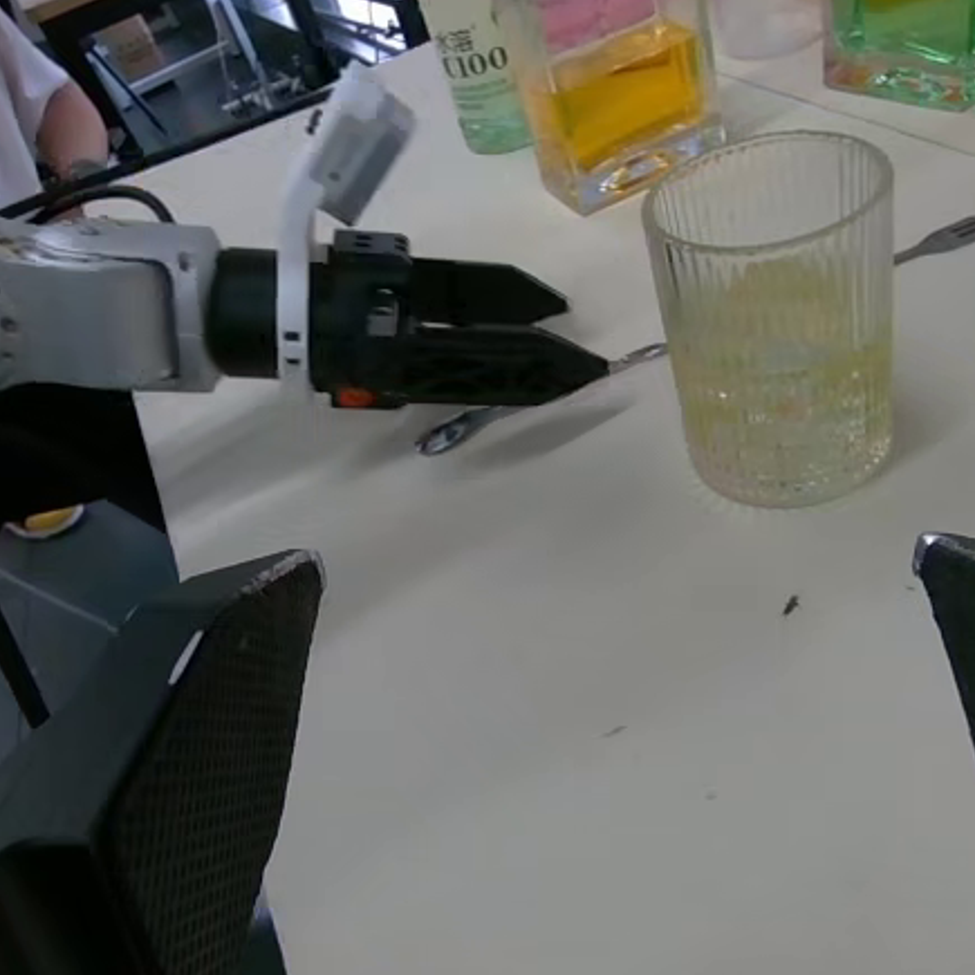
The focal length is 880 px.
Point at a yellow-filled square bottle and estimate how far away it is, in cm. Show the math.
Pixel: (615, 77)
Endpoints: (521, 100), (709, 49)
Size in pixels = √((709 - 521)² + (100 - 49)²) = 195 px
Actual size ≈ 9.7 cm
Distance from the camera = focal length × actual size / size in pixels = 880 × 9.7 / 195 = 43.8 cm
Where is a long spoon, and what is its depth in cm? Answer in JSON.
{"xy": [648, 355], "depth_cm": 35.8}
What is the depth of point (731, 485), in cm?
28.6
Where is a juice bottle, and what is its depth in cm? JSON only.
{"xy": [469, 52], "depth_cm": 50.8}
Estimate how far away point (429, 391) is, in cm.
31.8
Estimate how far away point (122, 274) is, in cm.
29.4
